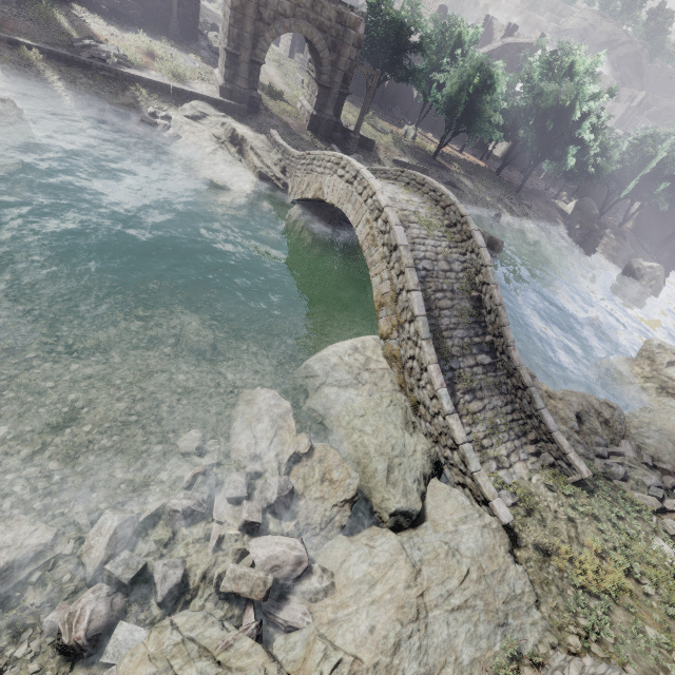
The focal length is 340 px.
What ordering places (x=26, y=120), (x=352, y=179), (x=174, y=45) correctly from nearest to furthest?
1. (x=352, y=179)
2. (x=26, y=120)
3. (x=174, y=45)

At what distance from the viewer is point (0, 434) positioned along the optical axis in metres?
6.69

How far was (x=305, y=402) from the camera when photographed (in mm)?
9867

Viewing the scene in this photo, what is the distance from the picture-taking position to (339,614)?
5770 millimetres

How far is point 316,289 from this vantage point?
14.6m

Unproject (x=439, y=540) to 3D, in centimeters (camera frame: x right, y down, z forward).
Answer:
(212, 423, 702)

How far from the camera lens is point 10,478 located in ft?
20.3

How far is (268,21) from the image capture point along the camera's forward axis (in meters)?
18.1

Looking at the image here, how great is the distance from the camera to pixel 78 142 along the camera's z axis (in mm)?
14531

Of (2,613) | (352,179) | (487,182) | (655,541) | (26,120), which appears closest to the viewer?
(2,613)

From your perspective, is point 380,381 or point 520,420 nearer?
point 380,381

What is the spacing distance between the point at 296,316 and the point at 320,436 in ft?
16.9

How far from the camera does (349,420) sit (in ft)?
28.2

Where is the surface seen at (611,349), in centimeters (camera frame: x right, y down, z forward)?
(1927, 85, 2377)

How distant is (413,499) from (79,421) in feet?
24.8

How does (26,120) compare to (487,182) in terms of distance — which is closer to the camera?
(26,120)

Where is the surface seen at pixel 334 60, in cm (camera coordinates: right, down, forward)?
(-16, -1668, 2033)

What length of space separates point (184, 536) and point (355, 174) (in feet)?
37.4

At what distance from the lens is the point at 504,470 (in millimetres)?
9453

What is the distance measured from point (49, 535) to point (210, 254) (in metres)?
10.4

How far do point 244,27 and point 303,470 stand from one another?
22.2 meters

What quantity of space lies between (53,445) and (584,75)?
46.0m

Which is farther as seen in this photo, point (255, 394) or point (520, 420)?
point (520, 420)
